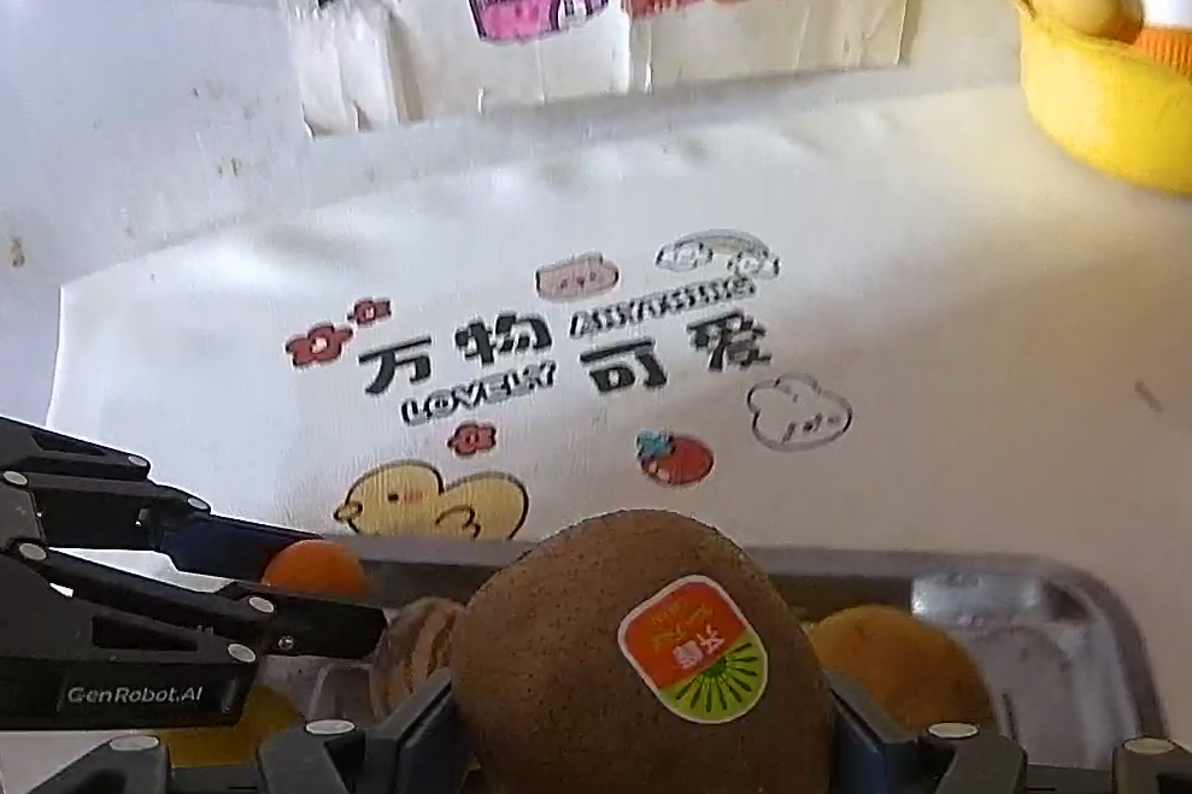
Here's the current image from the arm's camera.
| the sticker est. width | 1.5 centimeters |
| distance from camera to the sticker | 11.2 centimeters |
